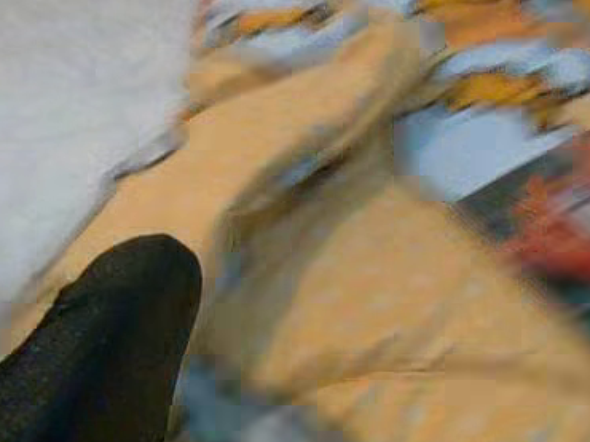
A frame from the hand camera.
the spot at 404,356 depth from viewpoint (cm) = 35
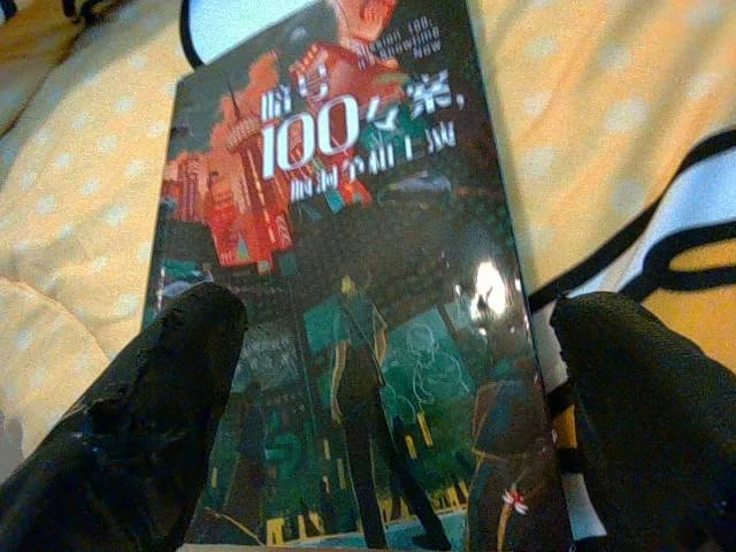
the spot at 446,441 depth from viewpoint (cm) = 12
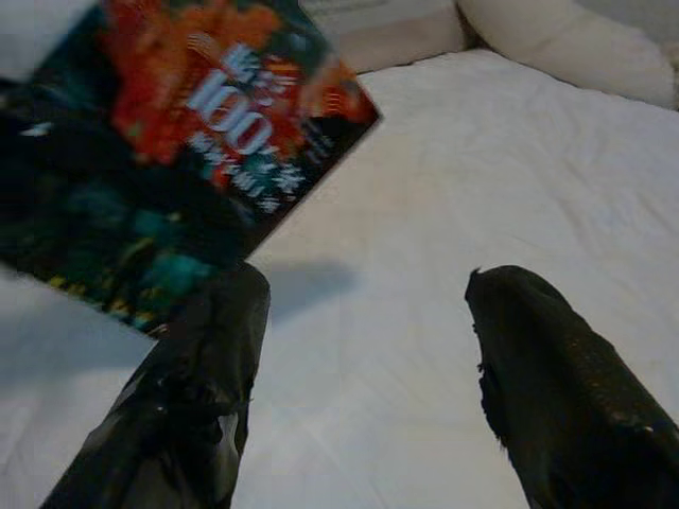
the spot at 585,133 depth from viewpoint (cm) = 71
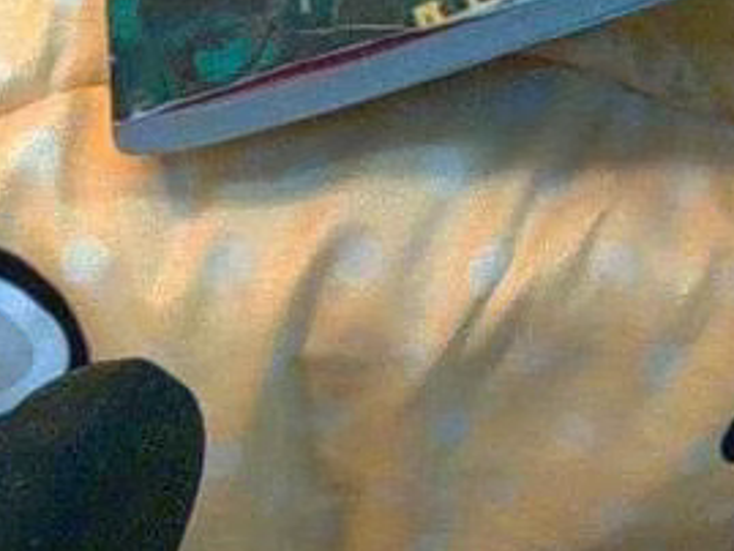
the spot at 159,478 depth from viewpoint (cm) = 9
